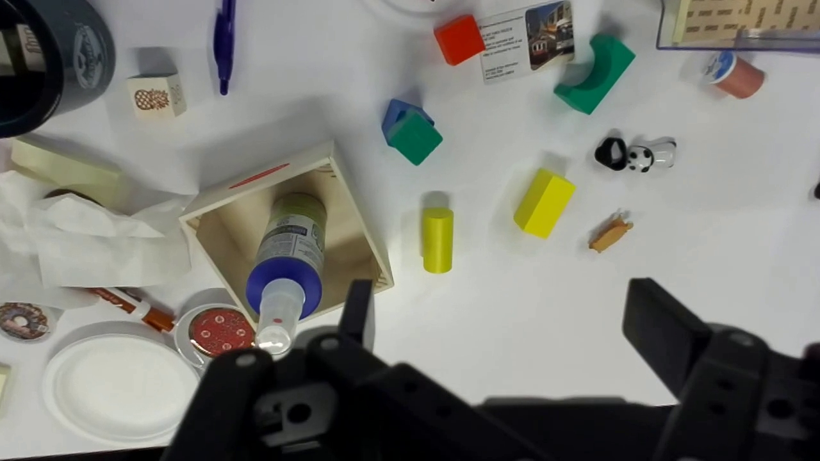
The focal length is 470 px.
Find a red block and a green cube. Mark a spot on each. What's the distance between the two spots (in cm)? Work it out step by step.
Red block: at (459, 39), depth ≈ 37.3 cm
Green cube: at (414, 136), depth ≈ 34.0 cm
Gap in the image plane ≈ 9.2 cm
Depth gap = 37.3 - 34.0 = 3.3 cm
Straight-line distance = √(gap in the image plane² + depth gap²) = √(9.2² + 3.3²) = 9.8 cm
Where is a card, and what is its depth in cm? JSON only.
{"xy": [528, 32], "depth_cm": 40.6}
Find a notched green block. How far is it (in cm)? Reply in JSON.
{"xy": [582, 95], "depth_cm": 40.8}
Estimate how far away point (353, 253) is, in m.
0.469
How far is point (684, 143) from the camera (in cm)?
47.3
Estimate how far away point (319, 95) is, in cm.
40.3
